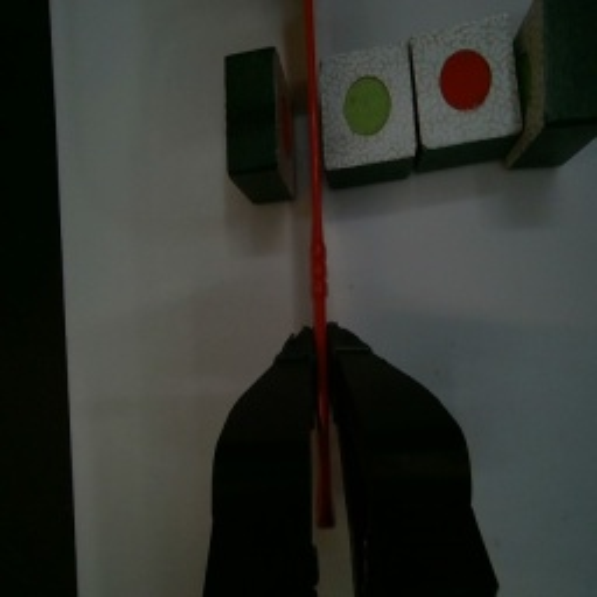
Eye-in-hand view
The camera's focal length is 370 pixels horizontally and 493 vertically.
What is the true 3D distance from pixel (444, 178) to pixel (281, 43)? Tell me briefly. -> About 91 mm apart.
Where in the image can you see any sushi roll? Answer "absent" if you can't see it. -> (392, 106)
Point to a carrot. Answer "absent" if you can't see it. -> absent
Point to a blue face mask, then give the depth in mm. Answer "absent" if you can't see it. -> absent
